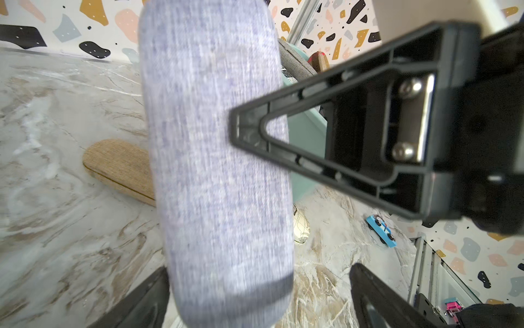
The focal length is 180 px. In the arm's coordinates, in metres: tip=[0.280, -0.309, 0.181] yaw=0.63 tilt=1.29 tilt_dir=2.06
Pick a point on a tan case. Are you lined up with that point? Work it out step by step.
Tan case: pixel (119, 167)
Going straight down, the gripper lands at: (259, 274)
Offset right in the image ≈ -0.132 m
Offset up in the image ≈ 0.136 m
Image right, in the arm's axes = (cos(yaw), sin(yaw)) = (cos(0.63), sin(0.63)) = (0.808, 0.589)
Image up, in the arm's axes = (-sin(yaw), cos(yaw)) = (-0.589, 0.808)
Move = offset right · image right + offset up · image up = -0.132 · (0.808, 0.589) + 0.136 · (-0.589, 0.808) = (-0.187, 0.032) m
Target = tip + move = (0.280, -0.309) + (-0.187, 0.032) = (0.093, -0.277) m
Distance to move = √((-0.187)² + 0.032²) = 0.190 m
Lined up (within 0.02 m)? 0.190 ≥ 0.02, so no
